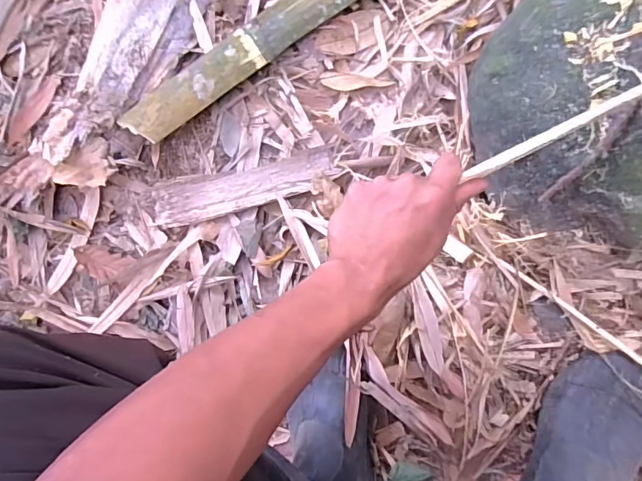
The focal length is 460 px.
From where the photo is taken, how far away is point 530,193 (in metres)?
0.46

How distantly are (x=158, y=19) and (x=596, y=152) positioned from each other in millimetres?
634

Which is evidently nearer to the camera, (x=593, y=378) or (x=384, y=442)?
(x=593, y=378)

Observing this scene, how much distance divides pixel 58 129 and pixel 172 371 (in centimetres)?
56.2

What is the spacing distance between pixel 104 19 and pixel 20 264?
1.373ft

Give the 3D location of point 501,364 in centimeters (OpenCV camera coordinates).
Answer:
(19.1, 13.2, 49.1)

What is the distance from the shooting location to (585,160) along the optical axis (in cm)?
39.3

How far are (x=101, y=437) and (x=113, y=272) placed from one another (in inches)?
20.48

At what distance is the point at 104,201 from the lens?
71.3 centimetres

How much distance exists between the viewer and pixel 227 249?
0.65 meters

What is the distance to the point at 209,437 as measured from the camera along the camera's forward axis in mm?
231

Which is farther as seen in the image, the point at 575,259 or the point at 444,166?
the point at 575,259

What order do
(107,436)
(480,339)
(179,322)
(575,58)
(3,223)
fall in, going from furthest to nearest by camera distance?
(3,223) → (179,322) → (480,339) → (575,58) → (107,436)

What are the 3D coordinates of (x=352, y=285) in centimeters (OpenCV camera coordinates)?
(2.3, 3.3, 33.1)

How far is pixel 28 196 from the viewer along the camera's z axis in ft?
2.38

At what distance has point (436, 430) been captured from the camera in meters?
0.49

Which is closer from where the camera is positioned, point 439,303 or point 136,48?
point 439,303

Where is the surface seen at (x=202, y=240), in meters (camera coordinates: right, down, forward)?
(-0.175, 0.001, 0.672)

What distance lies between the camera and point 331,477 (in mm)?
473

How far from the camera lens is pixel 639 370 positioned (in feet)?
1.42

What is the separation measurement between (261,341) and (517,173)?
31.2cm

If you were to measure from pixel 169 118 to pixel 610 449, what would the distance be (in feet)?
2.17

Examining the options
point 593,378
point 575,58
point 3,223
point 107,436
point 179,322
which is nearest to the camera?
point 107,436
